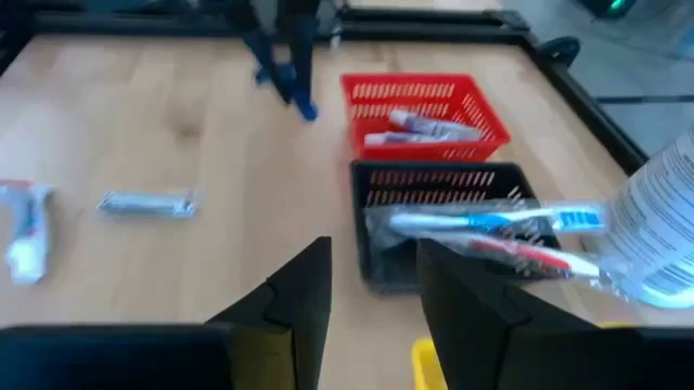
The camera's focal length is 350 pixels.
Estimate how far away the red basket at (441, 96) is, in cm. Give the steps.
Physical size ≈ 15.8 cm
Opposite edges: (350, 115), (497, 117)
Apparent size = √((497 − 350)² + (117 − 115)²) = 147 px
Depth = focal length × physical size / apparent size = 350 × 15.8 / 147 = 37.6 cm
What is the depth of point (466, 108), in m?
0.398
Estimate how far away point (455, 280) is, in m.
0.078
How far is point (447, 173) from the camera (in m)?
0.315
